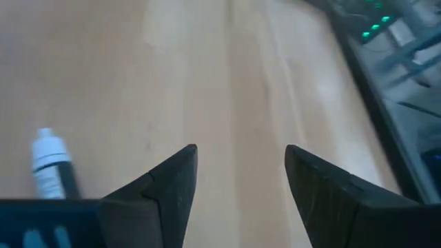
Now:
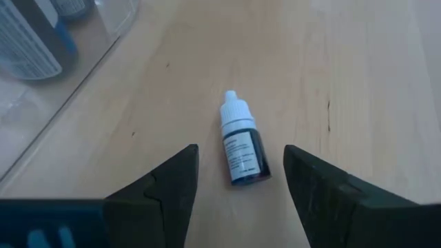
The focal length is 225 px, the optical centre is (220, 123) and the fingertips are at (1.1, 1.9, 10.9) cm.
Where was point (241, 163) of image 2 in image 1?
[48, 193]
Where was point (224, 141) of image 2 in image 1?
[35, 174]
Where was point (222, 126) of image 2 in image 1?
[33, 161]
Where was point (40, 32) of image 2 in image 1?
out of view
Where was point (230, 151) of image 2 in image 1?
[40, 182]
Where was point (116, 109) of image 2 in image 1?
out of view
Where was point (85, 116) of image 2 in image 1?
out of view
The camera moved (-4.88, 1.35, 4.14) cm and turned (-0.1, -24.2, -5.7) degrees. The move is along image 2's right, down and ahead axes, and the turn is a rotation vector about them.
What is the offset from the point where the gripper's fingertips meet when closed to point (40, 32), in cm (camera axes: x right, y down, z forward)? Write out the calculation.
In image 1: out of view, so can't triangulate
Estimated depth ≈ 10.9 cm
Right of the camera ≈ -8.9 cm
Down from the camera ≈ -4.5 cm
Offset = (right, down, depth) - fingertips = (-8.9, -4.5, 10.9) - (1.1, 1.9, 10.9) = (-10.0, -6.4, 0.0) cm
Would the fingertips close on that exact spot? no
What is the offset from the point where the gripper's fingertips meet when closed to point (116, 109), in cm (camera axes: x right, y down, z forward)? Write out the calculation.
In image 1: out of view, so can't triangulate
Estimated depth ≈ 11.8 cm
Right of the camera = (x - centre x) · depth / focal length = (116 - 220) · 11.8 / 225 = -5.5 cm
Down from the camera = (y - centre y) · depth / focal length = (109 - 123) · 11.8 / 225 = -0.7 cm
Offset = (right, down, depth) - fingertips = (-5.5, -0.7, 11.8) - (1.1, 1.9, 10.9) = (-6.6, -2.6, 0.9) cm
Would the fingertips close on that exact spot? no
